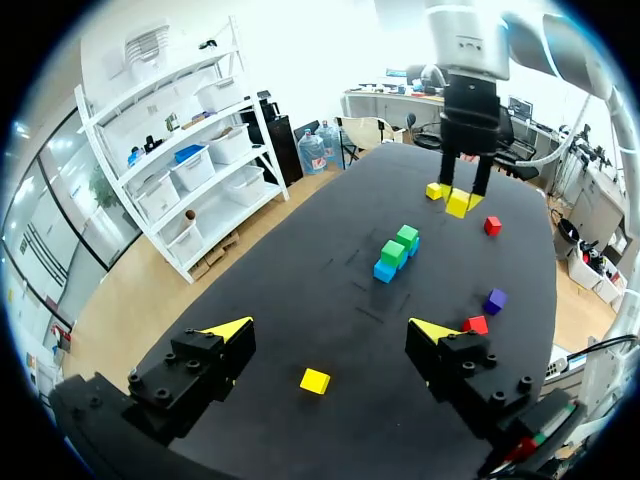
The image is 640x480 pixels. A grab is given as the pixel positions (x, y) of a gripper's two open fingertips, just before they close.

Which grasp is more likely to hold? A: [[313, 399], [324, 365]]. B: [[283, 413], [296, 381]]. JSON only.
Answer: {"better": "A", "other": "slips"}

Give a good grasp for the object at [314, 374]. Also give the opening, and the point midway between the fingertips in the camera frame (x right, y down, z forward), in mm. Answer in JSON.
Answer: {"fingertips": [[300, 376], [334, 387]], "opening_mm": 52, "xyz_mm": [-18, 198, 255]}

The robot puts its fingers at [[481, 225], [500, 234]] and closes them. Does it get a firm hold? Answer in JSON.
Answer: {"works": true}

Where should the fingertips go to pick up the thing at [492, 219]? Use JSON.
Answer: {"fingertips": [[483, 218], [501, 240]]}

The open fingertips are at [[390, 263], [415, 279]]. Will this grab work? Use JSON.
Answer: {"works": false, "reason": "finger_hits_object"}

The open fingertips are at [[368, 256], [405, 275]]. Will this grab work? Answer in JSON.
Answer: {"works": true}

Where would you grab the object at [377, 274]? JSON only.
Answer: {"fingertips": [[377, 255], [401, 270]]}

